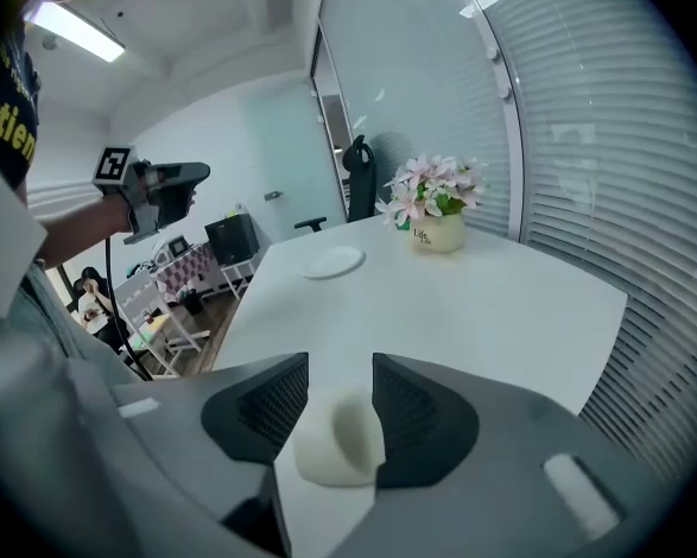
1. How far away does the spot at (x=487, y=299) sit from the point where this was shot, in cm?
21.3
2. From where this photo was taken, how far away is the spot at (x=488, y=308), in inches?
7.9
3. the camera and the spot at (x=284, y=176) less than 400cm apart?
Yes.
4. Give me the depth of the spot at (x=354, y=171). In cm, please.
96.9
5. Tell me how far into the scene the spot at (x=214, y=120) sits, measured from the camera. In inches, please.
51.8
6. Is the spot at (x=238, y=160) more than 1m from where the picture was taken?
Yes.
